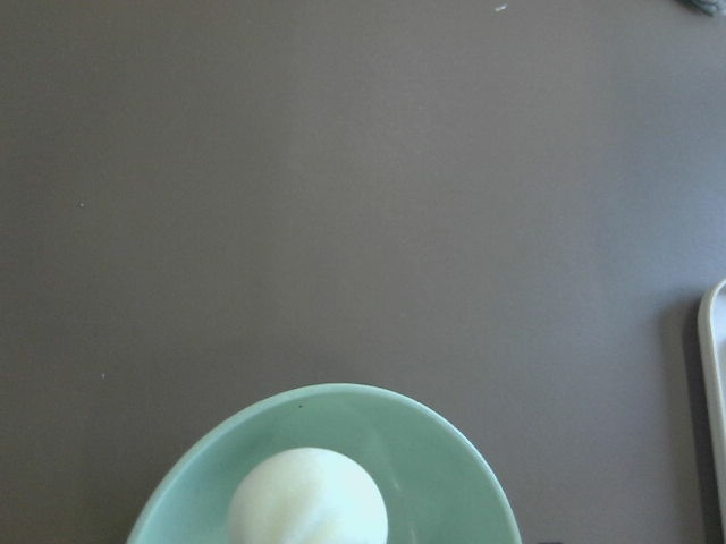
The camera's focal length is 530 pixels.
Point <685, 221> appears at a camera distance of 0.331 m.
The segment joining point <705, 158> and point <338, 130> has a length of 0.254 m.
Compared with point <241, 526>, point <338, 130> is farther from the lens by 0.100 m.
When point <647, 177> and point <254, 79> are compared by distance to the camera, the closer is point <254, 79>.
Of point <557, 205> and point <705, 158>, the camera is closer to point <557, 205>.
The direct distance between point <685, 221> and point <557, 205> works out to 0.095 m.
